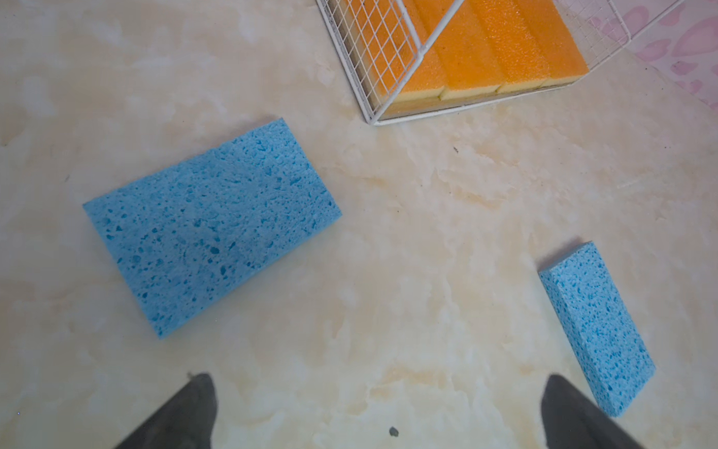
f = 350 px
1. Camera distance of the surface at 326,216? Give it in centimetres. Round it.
23
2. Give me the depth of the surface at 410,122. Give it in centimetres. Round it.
30
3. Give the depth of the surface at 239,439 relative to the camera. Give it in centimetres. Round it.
20
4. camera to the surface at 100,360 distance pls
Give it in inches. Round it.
7
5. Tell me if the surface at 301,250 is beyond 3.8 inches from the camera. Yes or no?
Yes.
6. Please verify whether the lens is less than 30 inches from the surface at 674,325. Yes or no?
Yes.
